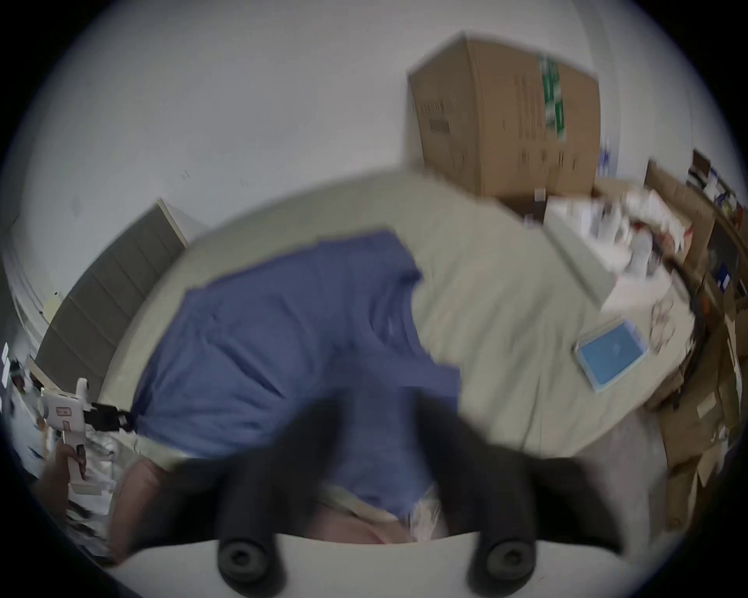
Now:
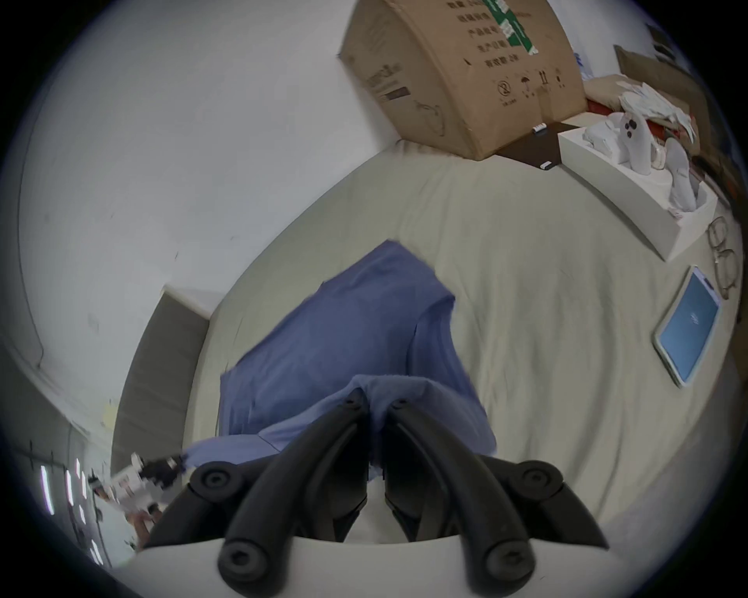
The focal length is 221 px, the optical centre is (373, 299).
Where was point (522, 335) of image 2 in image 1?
[465, 313]
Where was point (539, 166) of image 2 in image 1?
[523, 216]
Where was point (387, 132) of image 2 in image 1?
[415, 150]
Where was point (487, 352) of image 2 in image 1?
[435, 316]
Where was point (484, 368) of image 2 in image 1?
[430, 326]
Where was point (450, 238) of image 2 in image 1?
[433, 240]
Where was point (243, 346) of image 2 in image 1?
[218, 272]
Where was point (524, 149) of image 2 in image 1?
[518, 204]
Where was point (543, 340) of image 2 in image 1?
[480, 320]
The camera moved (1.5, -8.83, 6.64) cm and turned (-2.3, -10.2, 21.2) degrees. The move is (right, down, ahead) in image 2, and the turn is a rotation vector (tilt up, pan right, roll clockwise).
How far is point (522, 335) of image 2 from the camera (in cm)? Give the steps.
In image 1: (465, 313)
Lens distortion: too large to triangulate
Depth: about 20.2 cm
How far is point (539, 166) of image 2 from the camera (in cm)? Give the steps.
In image 1: (523, 216)
Lens distortion: too large to triangulate
Depth: about 29.7 cm
